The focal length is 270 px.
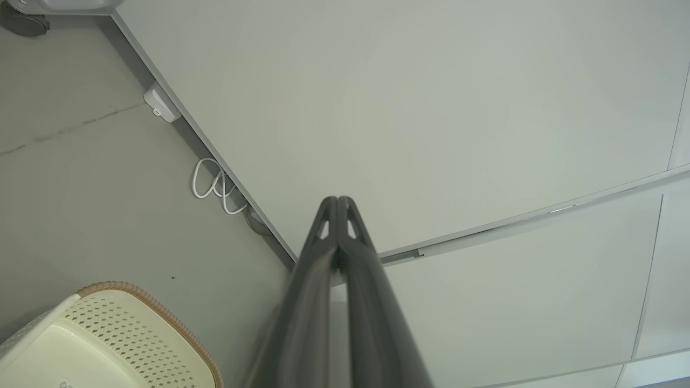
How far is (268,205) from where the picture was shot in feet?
2.752

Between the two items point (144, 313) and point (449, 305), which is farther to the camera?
point (449, 305)

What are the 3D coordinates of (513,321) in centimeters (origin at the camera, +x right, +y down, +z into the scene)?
(71.5, 57.8, 109.1)

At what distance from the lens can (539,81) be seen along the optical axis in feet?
2.000

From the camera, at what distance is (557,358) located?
1.227 m

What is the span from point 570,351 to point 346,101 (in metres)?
1.552

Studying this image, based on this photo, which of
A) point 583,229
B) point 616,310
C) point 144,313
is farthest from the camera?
point 616,310

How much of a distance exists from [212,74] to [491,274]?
1093 millimetres

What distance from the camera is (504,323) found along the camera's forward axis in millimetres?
1099

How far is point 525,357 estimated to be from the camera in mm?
1234

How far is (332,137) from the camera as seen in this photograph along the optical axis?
27.83 inches

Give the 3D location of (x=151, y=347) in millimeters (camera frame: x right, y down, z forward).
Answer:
(-314, 263, 410)

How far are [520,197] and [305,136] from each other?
657mm

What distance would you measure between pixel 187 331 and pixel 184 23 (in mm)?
633

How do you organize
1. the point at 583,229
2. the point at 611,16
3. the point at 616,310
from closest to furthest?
the point at 611,16 < the point at 583,229 < the point at 616,310

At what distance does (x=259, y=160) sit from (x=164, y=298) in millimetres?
399

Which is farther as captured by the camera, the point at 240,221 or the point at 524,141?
the point at 240,221

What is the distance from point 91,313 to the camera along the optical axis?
0.369 metres

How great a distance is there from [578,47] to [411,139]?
419 millimetres

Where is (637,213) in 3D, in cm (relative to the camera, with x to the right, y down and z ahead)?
(91.0, 8.5, 77.4)

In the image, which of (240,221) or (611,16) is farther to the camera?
(240,221)

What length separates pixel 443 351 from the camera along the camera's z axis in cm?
124.5

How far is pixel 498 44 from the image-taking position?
0.574 meters
